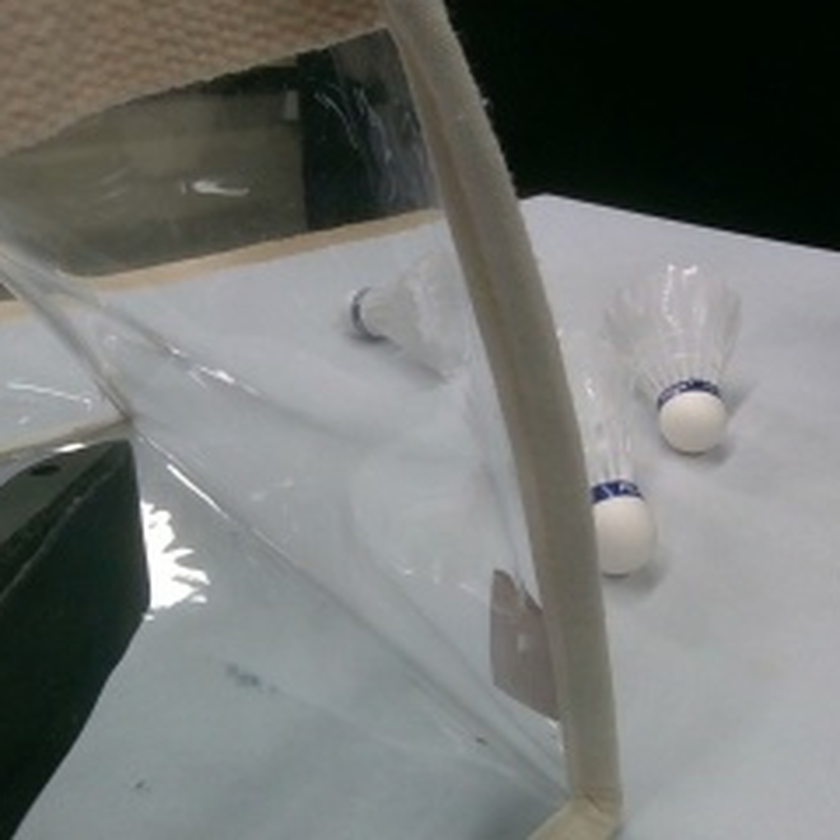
Is the width of the white shuttlecock located at (673, 313) above 38 millimetres?
[A] No
[B] Yes
Answer: B
depth from camera for the white shuttlecock located at (673, 313)
[A] 463 millimetres
[B] 324 millimetres
Answer: B
